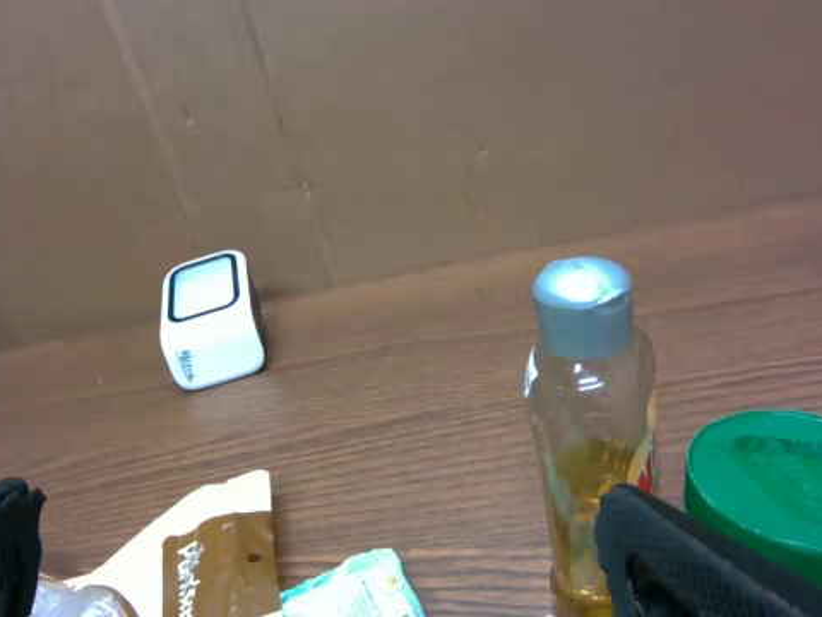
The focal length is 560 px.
**if the hand moves 16 centimeters straight ahead, does it still fall short of the teal packet**
no

**From the TCP, which is closer: the brown snack bag seen at column 194, row 568 or the silver cap?**
silver cap

**how far should the hand go to the side and up or down to be in front of the teal packet
Measure in cm. Number only. Positive means right and down.**
(1.3, 15.8)

**Left or right: where is the green-lidded jar relative to the jaws?**
right

**What is the projected distance from the fingertips to the green-lidded jar along the approach direction? Measure in cm. Number only.**
7.3

